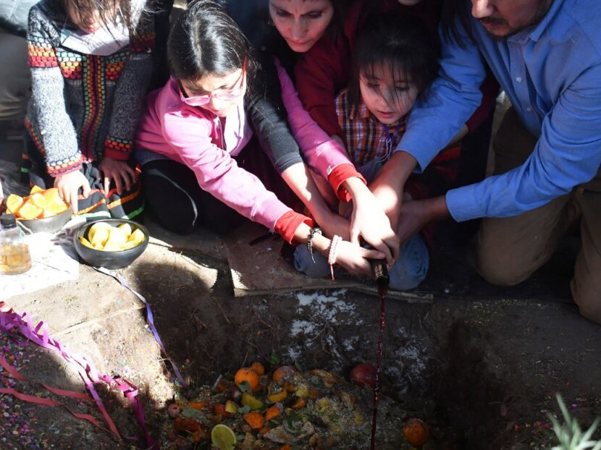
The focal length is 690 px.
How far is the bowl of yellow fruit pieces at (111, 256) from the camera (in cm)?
299.0
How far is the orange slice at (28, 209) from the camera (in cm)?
312.9
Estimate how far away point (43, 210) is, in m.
3.15
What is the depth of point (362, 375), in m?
2.93
